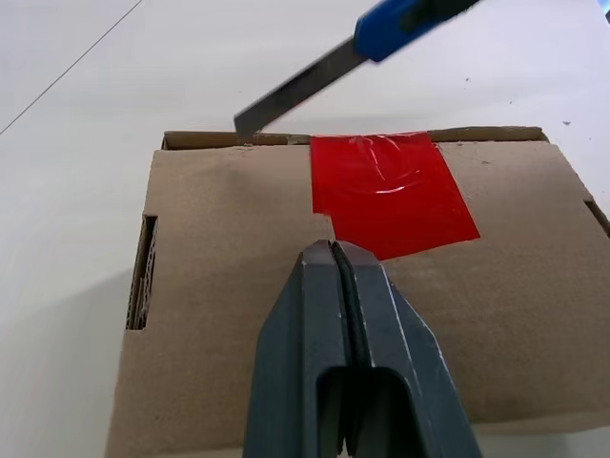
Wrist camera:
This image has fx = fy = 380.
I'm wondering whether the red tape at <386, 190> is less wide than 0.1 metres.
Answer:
Yes
